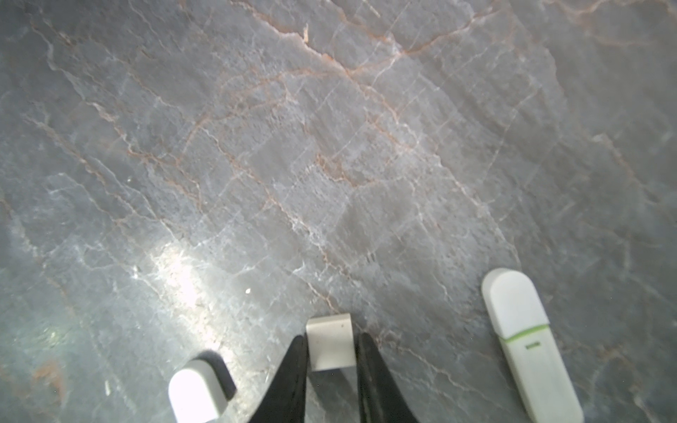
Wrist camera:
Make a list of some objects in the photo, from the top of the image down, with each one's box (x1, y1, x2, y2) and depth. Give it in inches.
1. white rounded plastic object: [482, 269, 584, 423]; 3.4 in
2. white rounded plastic object: [168, 360, 227, 423]; 3.6 in

